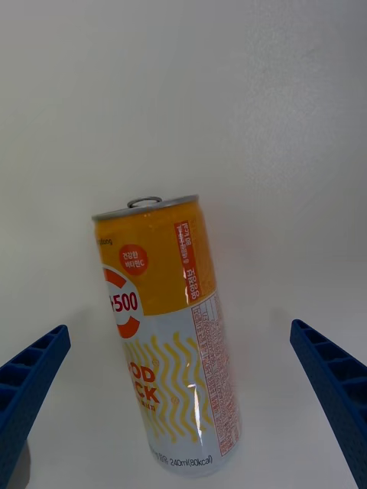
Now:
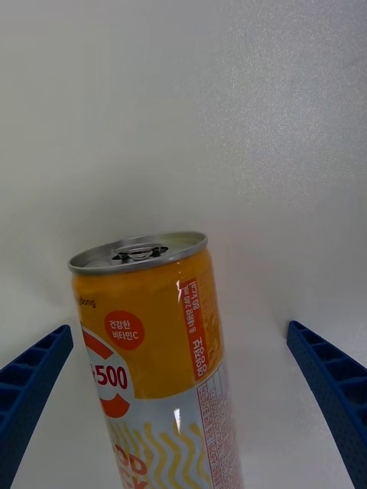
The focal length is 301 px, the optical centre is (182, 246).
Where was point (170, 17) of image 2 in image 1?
[166, 28]
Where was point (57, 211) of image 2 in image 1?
[83, 187]
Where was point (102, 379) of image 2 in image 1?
[118, 306]
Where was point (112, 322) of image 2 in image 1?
[124, 254]
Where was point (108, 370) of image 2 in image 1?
[123, 298]
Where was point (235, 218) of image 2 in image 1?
[224, 185]
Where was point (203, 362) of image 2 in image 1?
[196, 288]
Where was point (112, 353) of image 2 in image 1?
[125, 281]
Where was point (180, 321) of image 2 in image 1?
[176, 252]
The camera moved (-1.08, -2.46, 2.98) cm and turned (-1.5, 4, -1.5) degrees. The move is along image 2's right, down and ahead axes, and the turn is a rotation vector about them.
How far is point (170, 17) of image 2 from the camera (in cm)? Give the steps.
Same point in image 1: (166, 28)
Lens distortion: small
Without the rotation = (166, 28) rotated by (1.5, -4, 1.5) degrees = (150, 14)
Parallax in x = 150 - 170 = -20 px
Pixels from centre = 150 - 182 = -32 px
Depth = (focal length * move right - pixels from centre * move ahead) / parallax = (301 * (-1.08) - (-32) * 2.98) / (-20) = (-325.08 - (-95.36)) / (-20) = -229.72 / (-20) = 11.5 cm
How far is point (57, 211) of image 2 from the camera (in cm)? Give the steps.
Same point in image 1: (83, 187)
Lens distortion: small
Without the rotation = (83, 187) rotated by (1.5, -4, 1.5) degrees = (60, 174)
Parallax in y = 174 - 211 = -37 px
Pixels from centre = 174 - 246 = -72 px
Depth = (focal length * move down - pixels from centre * move ahead) / parallax = (301 * (-2.46) - (-72) * 2.98) / (-37) = (-740.46 - (-214.56)) / (-37) = -525.9 / (-37) = 14.2 cm
